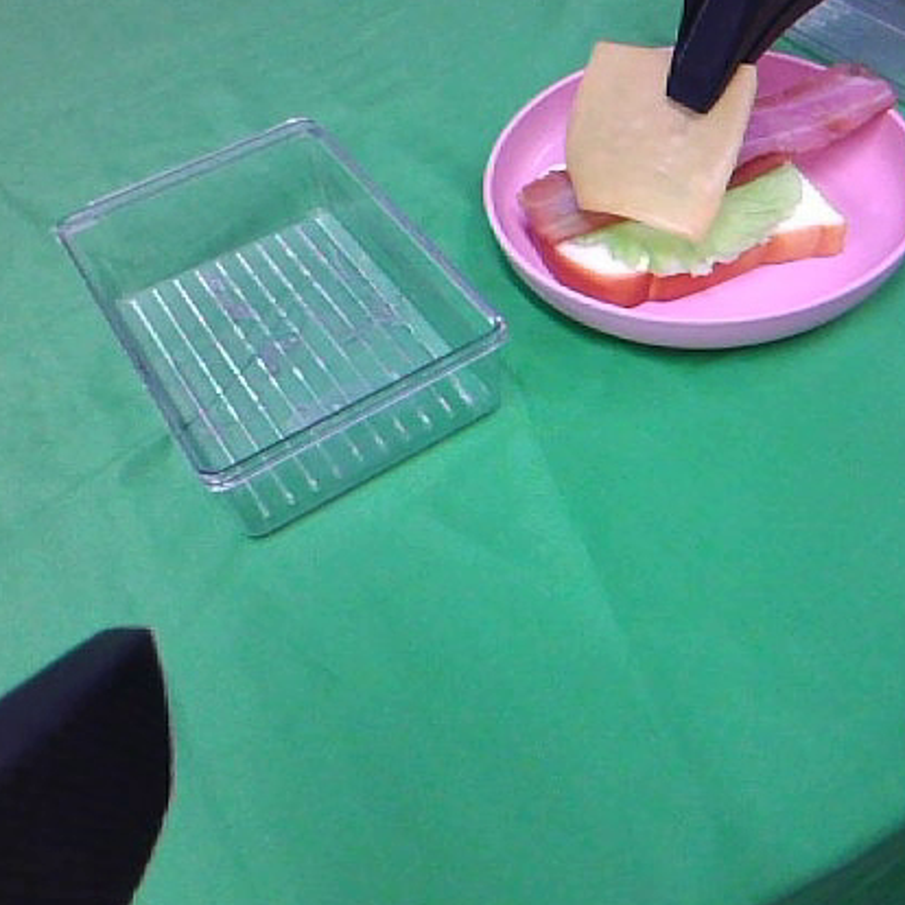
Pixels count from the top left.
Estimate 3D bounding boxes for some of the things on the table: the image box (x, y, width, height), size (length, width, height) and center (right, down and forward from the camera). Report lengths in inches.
clear plastic basket: [57, 120, 450, 416], [7.5, 5.2, 1.9], [-3.0, -2.5, 19.4] in

